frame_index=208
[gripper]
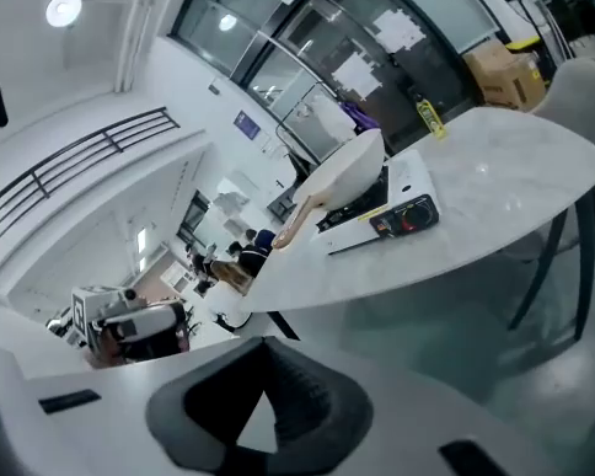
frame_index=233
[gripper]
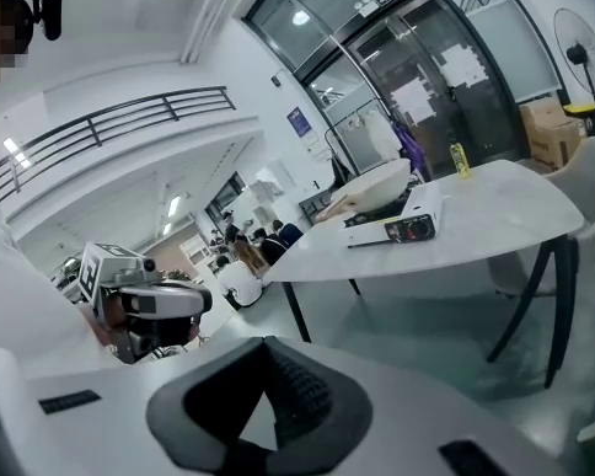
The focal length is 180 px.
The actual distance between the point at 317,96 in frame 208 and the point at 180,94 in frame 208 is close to 251cm.
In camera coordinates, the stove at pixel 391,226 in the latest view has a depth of 53cm.
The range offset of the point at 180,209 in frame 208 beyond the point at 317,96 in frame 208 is 232cm.
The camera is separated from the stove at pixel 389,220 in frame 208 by 38cm.
